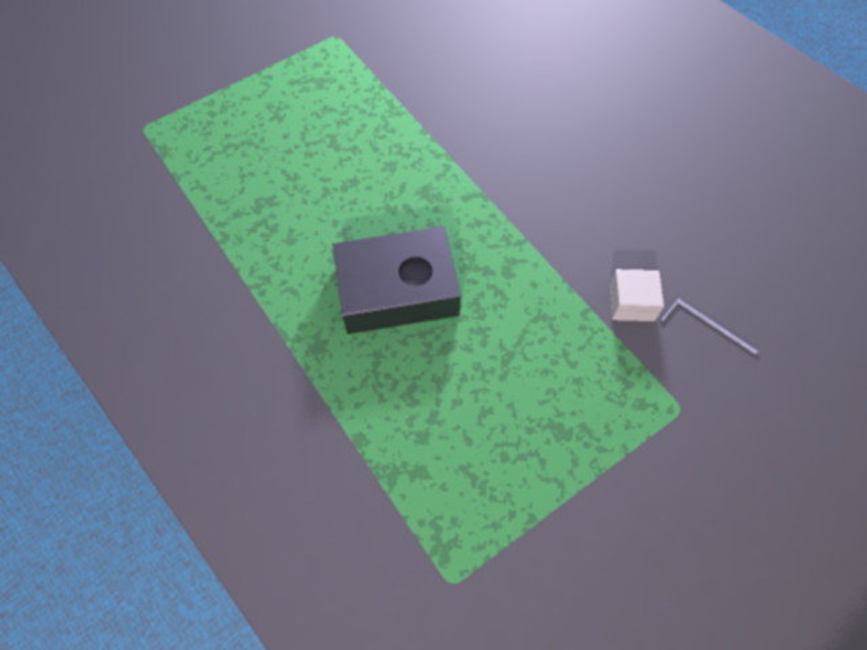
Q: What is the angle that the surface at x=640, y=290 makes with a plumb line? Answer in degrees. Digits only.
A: 90
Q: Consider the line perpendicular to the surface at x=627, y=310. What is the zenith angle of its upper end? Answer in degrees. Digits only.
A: 88
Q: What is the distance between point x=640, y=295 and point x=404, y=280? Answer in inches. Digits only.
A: 8
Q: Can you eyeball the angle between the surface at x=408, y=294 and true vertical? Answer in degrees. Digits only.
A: 90
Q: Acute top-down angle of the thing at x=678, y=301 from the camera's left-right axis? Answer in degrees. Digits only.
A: 41
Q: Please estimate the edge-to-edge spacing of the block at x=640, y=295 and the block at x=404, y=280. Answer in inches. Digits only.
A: 5
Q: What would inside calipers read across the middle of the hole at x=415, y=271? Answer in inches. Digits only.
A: 1
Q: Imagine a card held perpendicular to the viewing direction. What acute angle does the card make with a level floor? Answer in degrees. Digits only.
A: 27
